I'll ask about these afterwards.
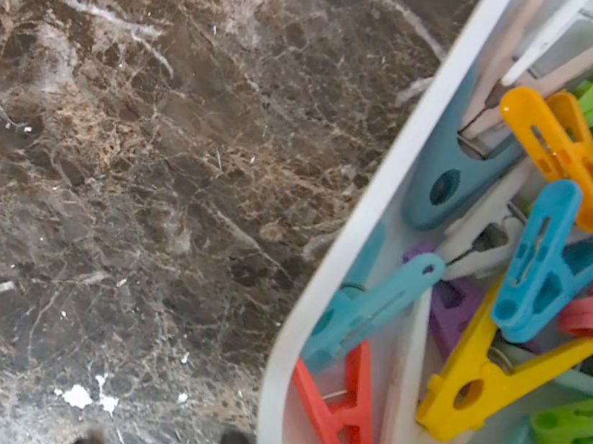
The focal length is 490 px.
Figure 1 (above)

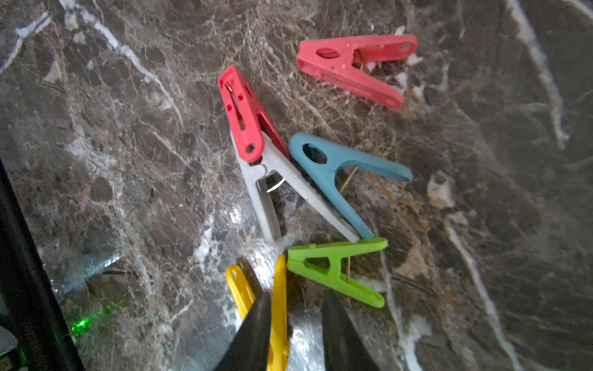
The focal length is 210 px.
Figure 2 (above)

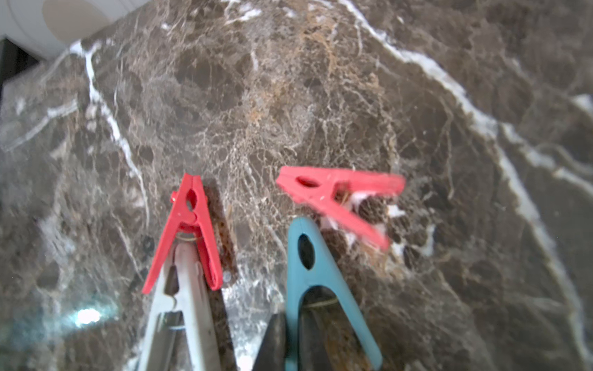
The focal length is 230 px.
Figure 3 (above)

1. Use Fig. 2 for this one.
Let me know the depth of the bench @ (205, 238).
12.1 cm
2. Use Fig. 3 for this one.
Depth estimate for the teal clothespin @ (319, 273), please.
9.3 cm
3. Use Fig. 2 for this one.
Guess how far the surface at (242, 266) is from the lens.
11.7 cm
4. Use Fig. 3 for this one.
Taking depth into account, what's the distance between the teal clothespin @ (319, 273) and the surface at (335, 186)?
3.6 cm
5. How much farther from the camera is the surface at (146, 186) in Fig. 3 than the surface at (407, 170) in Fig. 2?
4.9 cm
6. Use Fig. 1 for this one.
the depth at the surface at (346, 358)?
19.1 cm
